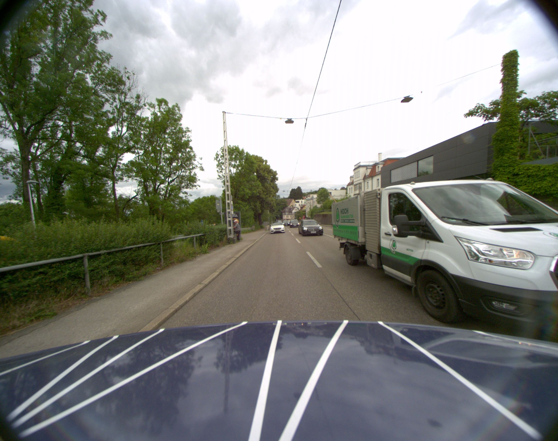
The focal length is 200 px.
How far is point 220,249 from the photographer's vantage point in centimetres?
1151

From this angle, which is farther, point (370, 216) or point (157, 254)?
point (157, 254)

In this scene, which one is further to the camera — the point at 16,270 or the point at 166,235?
the point at 166,235

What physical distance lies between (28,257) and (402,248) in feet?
21.7

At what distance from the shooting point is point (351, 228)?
6057 mm

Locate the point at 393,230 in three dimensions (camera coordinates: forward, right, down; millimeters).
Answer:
(3796, 2202, 155)

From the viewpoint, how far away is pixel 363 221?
16.7 feet

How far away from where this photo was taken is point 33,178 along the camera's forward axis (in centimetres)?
1751

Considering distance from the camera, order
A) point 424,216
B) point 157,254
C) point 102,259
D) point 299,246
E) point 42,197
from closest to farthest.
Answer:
point 102,259 < point 424,216 < point 157,254 < point 299,246 < point 42,197

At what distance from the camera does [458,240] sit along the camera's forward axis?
3132 mm

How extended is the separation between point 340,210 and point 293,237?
11.0 m

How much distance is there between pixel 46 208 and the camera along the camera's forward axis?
17.7m

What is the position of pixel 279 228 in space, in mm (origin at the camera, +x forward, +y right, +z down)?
(23900, -60, 753)

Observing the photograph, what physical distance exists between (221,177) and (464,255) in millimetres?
31835

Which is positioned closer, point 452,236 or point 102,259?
point 452,236

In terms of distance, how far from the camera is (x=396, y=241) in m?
3.67

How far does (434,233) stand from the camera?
340 cm

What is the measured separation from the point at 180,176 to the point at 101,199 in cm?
939

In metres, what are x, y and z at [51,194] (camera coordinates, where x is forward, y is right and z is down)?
(21.48, -25.09, -3.13)

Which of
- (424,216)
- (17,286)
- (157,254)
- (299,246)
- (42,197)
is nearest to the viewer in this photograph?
(17,286)

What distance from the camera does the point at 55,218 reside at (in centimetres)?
1778

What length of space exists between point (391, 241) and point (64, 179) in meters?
26.4

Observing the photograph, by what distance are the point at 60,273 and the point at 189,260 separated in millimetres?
4704
